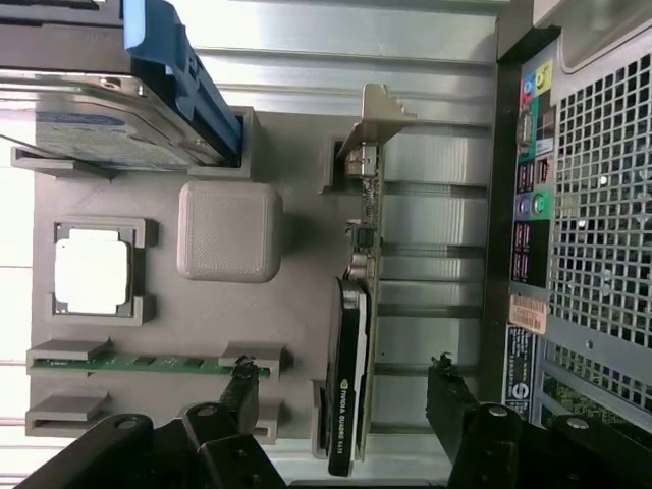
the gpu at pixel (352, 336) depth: 181 millimetres
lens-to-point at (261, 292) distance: 255 millimetres
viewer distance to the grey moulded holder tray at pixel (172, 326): 253 millimetres
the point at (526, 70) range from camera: 237 millimetres
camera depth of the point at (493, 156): 245 millimetres
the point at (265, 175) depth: 252 millimetres
